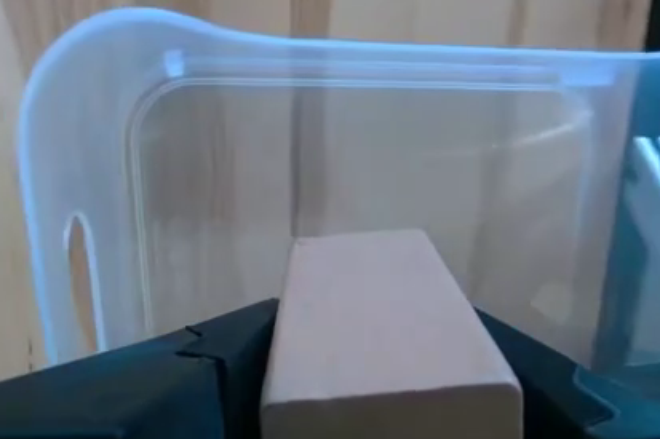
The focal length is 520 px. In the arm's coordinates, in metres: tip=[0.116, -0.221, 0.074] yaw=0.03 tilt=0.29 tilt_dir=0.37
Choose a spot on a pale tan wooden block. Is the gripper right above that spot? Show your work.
Pale tan wooden block: pixel (393, 414)
Where the gripper would land: (283, 232)
Gap right in the image ≈ -0.014 m (measured parallel to the ground, though from here the point appears right of the landing spot)
Gap up in the image ≈ 0.009 m (measured parallel to the ground, though from here the point appears below the landing spot)
Image right, in the arm's axes = (cos(yaw), sin(yaw)) = (cos(0.03), sin(0.03)) = (1.000, 0.030)
Image up, in the arm's axes = (-sin(yaw), cos(yaw)) = (-0.030, 1.000)
Move = gap right · image right + gap up · image up = -0.014 · (1.000, 0.030) + 0.009 · (-0.030, 1.000) = (-0.014, 0.009) m
New position = tip + move = (0.116, -0.221) + (-0.014, 0.009) = (0.102, -0.212) m
Length of the move = √((-0.014)² + 0.009²) = 0.017 m
Lined up (within 0.02 m)? 0.017 < 0.02, so yes
